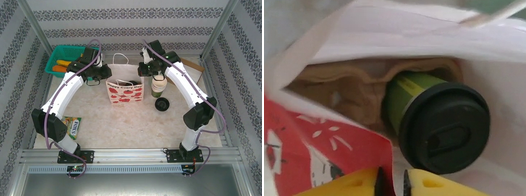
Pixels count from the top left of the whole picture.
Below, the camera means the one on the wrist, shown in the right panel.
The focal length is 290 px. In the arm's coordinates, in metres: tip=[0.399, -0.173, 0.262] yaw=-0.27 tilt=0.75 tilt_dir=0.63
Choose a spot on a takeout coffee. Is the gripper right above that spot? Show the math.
Takeout coffee: pixel (443, 129)
Spot straight below the gripper: (279, 131)
Error right in the image: about 0.100 m
Error up in the image: about 0.009 m
Image right, in the arm's axes = (cos(yaw), sin(yaw)) = (cos(-0.27), sin(-0.27)) = (0.964, -0.267)
Image up, in the arm's axes = (-sin(yaw), cos(yaw)) = (0.267, 0.964)
Move = error right * image right + error up * image up = 0.100 * (0.964, -0.267) + 0.009 * (0.267, 0.964) = (0.099, -0.018) m
Goal = tip + move = (0.399, -0.173) + (0.099, -0.018) = (0.498, -0.191) m
Distance to move = sqrt(0.099^2 + (-0.018)^2) = 0.101 m
Lined up (within 0.02 m)? 0.101 >= 0.02, so no
